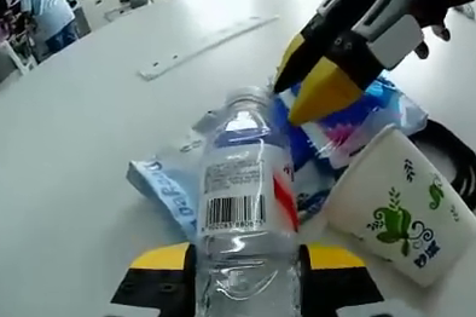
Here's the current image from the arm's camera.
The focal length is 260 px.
- Does the white paper cup fall inside the left half of the frame?
A. no
B. yes
- A.
- Does moving the white paper cup to the image centre require increasing its x-coordinate?
A. no
B. yes
- A.
